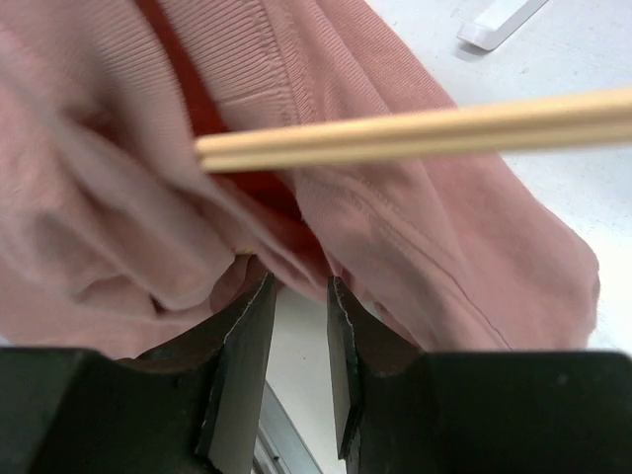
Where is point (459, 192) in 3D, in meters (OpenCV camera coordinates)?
(0.055, -0.020, 0.148)

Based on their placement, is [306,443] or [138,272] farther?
[306,443]

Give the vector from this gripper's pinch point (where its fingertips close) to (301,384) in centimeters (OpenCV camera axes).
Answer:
(-0.5, 9.4, 15.2)

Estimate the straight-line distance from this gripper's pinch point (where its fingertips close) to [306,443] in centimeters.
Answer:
18.5

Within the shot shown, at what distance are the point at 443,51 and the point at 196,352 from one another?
41.5cm

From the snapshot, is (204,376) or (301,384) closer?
(204,376)

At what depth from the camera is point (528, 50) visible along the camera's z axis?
0.353 metres

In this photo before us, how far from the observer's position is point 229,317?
100 millimetres

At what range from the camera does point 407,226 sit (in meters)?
0.127

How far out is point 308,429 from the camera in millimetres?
285

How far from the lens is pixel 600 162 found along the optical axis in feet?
0.934

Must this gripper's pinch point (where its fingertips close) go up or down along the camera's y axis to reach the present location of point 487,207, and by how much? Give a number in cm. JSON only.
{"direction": "up", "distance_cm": 3.0}

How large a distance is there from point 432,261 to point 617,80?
303mm

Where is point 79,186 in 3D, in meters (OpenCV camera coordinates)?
(-0.078, -0.019, 0.127)

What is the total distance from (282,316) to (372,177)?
0.229 metres

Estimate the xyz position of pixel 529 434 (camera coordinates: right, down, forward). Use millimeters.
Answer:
(17, 15, 30)

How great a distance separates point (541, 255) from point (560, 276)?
13 mm

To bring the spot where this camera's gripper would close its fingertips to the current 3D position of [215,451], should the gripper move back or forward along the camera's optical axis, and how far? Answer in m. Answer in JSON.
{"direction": "back", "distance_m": 0.078}

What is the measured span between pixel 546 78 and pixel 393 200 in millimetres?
302

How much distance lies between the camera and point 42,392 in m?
0.032

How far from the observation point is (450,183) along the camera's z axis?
0.482 feet

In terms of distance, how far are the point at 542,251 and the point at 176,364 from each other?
5.70 inches

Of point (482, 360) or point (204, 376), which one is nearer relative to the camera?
point (482, 360)

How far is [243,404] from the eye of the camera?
0.292 feet

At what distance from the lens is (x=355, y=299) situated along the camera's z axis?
11.6 cm

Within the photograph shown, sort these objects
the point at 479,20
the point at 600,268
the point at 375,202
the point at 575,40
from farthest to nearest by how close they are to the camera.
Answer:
the point at 479,20
the point at 575,40
the point at 600,268
the point at 375,202

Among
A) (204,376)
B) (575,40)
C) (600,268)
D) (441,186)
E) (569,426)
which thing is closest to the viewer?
(569,426)
